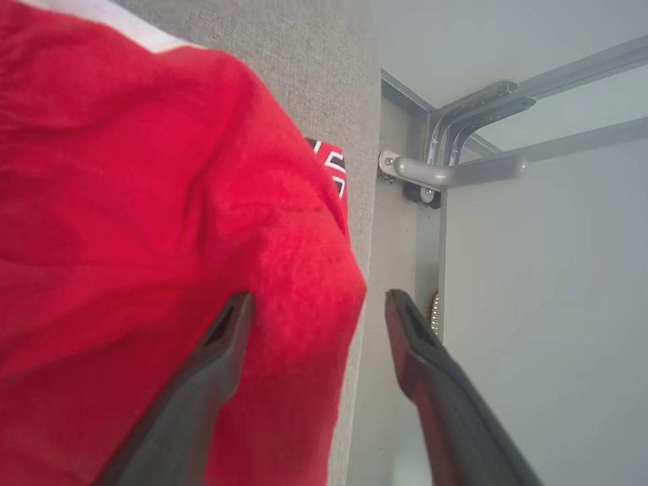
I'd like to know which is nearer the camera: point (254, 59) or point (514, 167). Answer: point (254, 59)
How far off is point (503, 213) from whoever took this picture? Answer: 0.596 m
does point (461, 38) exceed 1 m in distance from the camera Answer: no
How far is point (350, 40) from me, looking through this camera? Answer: 0.266 m
